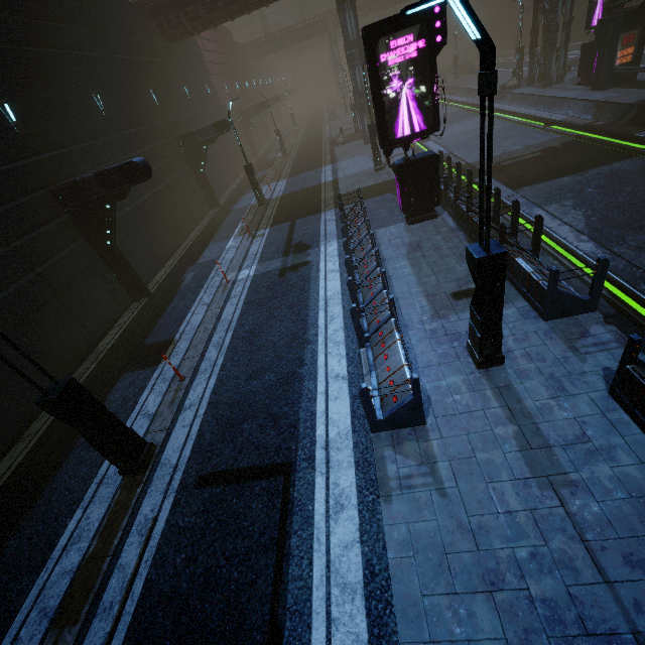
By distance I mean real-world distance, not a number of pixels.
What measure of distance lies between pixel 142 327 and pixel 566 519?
12920 millimetres

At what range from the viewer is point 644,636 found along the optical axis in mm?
3336

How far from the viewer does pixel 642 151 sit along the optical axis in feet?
45.1

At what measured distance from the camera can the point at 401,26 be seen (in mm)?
9070

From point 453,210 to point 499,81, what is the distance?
3131 centimetres

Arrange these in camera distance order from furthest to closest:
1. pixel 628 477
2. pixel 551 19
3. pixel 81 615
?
pixel 551 19 > pixel 81 615 > pixel 628 477

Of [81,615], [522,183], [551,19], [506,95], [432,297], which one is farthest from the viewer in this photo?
[506,95]

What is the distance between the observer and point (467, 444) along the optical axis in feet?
17.6

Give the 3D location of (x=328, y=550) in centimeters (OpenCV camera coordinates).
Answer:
(8, 335, 473)

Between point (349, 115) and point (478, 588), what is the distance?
171 feet

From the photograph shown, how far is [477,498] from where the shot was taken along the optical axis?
4715 mm

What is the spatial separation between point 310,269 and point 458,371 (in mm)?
6868

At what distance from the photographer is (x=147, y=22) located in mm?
21000

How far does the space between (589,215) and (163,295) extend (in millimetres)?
16702

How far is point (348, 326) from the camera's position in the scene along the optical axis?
8.69 m

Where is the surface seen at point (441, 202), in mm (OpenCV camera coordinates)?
(4742, -4782, 12805)

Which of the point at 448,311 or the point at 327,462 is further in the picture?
the point at 448,311

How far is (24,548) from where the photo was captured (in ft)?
20.3

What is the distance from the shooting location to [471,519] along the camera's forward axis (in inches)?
179

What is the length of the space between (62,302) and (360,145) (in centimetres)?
2422

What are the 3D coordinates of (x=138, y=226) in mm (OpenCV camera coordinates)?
(-9058, -4740, 15883)

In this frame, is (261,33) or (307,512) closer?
(307,512)
